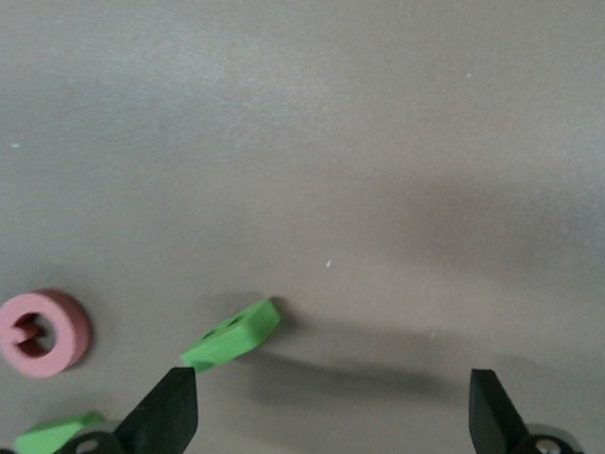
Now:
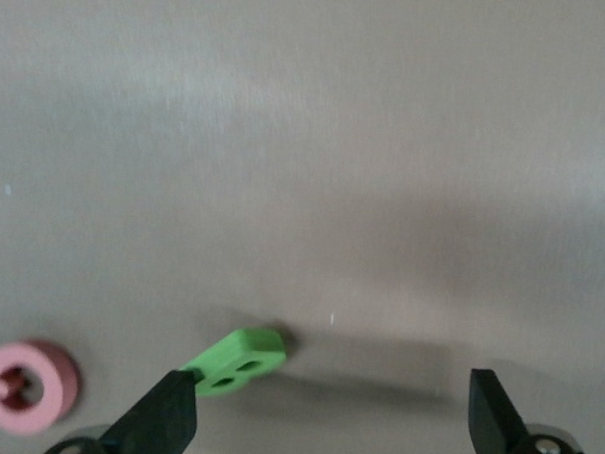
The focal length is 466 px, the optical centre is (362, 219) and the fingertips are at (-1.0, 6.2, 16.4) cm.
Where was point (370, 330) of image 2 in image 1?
[371, 308]
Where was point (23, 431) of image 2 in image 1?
[38, 375]
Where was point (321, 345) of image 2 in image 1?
[322, 322]
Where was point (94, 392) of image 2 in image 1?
[104, 341]
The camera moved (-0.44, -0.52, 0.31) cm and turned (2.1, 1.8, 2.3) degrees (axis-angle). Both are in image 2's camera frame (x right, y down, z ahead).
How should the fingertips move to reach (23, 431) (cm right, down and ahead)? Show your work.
In image 1: (38, 375)
Lens distortion: small
With the camera's turn undone = (38, 375) rotated by (-2.1, -1.8, -2.3) degrees = (18, 412)
Disparity in y = 412 - 431 = -19 px
Pixels from centre = 412 - 219 = 193 px
Depth = (focal length * move down - pixels from centre * move ahead) / disparity = (466 * (-0.52) - 193 * 0.31) / (-19) = (-242.32 - 59.83) / (-19) = -302.15 / (-19) = 15.9 cm
Right of the camera = (x - centre x) * depth / focal length = (23 - 362) * 15.9 / 466 = -11.6 cm
Down from the camera = (y - centre y) * depth / focal length = (431 - 219) * 15.9 / 466 = 7.2 cm
Offset = (right, down, depth) - fingertips = (-11.6, 7.2, 15.9) - (-1.0, 6.2, 16.4) = (-10.6, 1.0, -0.5) cm
Between the fingers? no
